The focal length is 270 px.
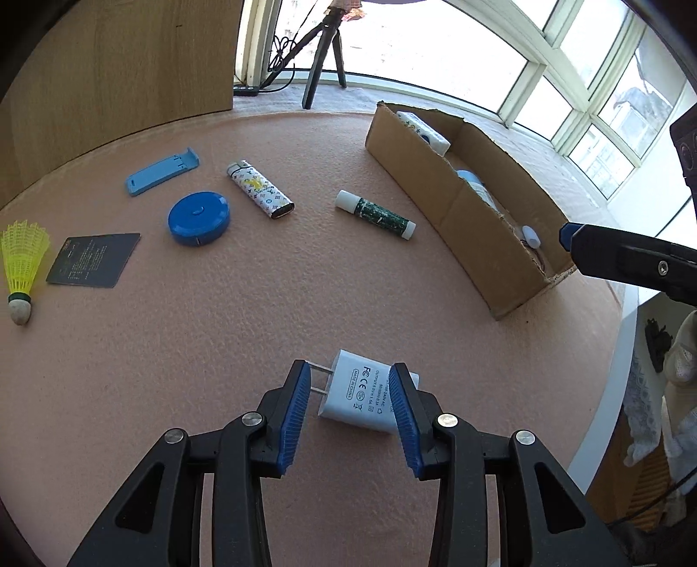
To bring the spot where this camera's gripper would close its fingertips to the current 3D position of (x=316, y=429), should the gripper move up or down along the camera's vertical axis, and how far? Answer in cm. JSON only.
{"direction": "down", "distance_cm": 3.8}

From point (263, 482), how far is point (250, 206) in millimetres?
198

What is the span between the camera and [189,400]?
122 mm

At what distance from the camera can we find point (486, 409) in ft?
0.534

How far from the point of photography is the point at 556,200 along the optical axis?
467 mm

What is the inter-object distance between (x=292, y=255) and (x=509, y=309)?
17.6cm

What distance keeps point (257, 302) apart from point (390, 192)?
0.581 ft

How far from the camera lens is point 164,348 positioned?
0.131 metres

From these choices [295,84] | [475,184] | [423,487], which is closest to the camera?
[423,487]

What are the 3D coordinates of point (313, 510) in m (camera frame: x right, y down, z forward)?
(-0.019, 0.113, 0.109)

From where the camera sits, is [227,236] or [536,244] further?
[536,244]

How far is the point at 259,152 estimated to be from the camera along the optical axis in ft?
0.801

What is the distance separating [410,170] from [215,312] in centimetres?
21.8

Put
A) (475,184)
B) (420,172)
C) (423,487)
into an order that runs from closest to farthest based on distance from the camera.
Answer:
1. (423,487)
2. (420,172)
3. (475,184)

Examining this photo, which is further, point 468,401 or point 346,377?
point 468,401

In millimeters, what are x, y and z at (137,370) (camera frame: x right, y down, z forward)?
(-127, 43, 118)

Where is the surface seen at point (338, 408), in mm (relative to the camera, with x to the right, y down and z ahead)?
(-5, 53, 122)

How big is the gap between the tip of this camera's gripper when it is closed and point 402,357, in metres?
0.052

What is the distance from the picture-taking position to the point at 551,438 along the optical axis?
16.0 cm

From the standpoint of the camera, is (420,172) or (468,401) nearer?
(468,401)

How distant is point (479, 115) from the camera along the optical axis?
674 mm

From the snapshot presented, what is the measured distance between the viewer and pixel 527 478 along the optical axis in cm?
4.4

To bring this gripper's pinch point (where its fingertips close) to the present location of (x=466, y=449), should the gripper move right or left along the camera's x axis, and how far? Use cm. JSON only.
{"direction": "right", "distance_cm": 3.1}

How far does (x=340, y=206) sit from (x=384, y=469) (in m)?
0.199

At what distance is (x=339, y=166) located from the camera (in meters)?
0.260

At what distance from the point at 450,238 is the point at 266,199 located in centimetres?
16.3

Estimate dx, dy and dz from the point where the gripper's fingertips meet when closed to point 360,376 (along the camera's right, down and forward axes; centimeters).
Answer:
(0.6, 0.5, 0.2)
